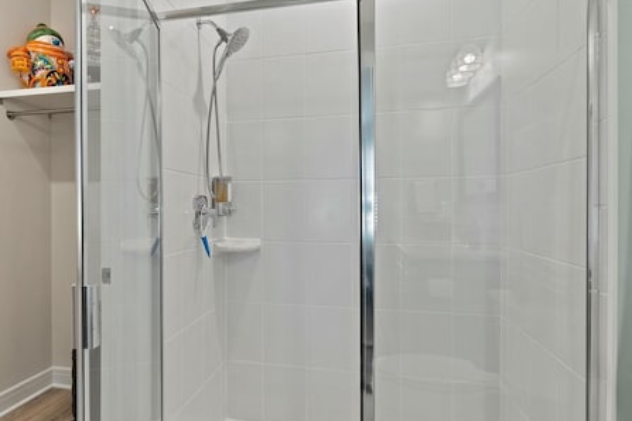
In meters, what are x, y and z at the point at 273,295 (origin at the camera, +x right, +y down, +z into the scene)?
(-0.20, 0.40, 2.06)

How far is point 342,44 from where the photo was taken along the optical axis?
78.9 inches

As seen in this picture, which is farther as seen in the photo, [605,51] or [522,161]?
[522,161]

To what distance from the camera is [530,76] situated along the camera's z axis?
1.61 m

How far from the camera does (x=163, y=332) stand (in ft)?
4.71

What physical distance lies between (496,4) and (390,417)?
1582 mm

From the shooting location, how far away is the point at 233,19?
6.60ft

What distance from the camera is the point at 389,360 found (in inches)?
66.2

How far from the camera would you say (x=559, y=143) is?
4.79ft

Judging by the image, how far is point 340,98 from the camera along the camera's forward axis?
200 cm

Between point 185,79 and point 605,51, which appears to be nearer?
point 605,51

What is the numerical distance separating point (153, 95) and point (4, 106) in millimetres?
1357

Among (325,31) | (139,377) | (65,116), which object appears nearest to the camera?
(139,377)

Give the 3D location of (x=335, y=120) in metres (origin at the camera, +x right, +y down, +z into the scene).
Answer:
(0.08, -0.40, 2.00)

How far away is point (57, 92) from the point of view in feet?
6.60

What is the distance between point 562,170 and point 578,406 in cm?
69

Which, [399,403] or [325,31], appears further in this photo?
[325,31]

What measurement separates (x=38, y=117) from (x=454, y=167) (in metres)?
2.19

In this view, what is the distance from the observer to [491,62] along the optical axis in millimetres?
1745

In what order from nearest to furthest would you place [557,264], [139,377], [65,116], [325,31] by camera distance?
[139,377] → [557,264] → [325,31] → [65,116]

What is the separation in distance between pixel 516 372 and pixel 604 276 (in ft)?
1.94

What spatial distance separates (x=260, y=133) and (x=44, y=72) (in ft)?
3.73

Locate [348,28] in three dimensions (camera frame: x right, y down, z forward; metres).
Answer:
(0.14, -0.80, 2.00)
